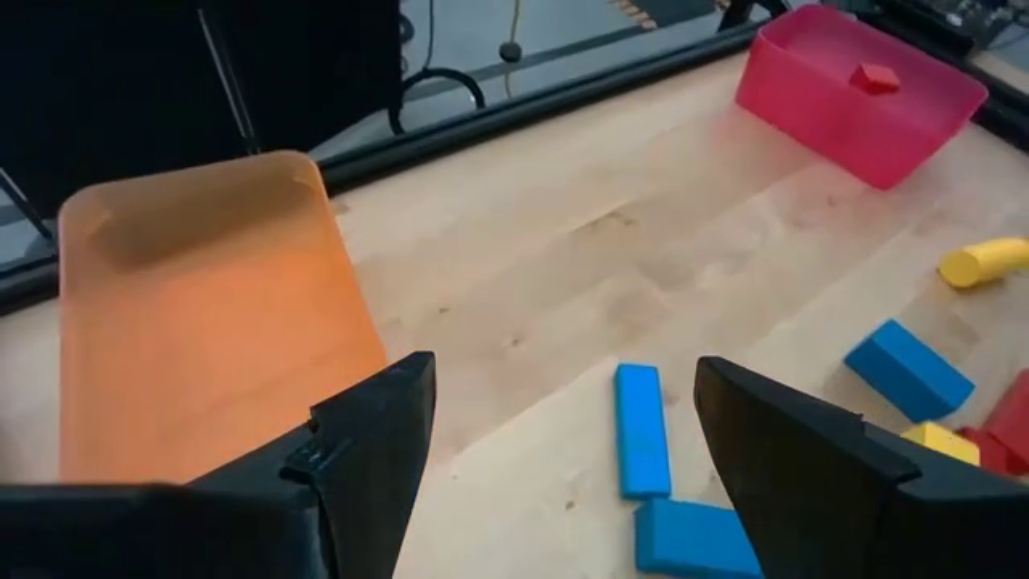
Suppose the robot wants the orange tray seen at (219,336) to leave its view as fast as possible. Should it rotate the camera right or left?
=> right
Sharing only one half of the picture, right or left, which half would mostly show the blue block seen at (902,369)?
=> right
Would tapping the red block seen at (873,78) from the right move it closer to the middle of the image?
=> yes
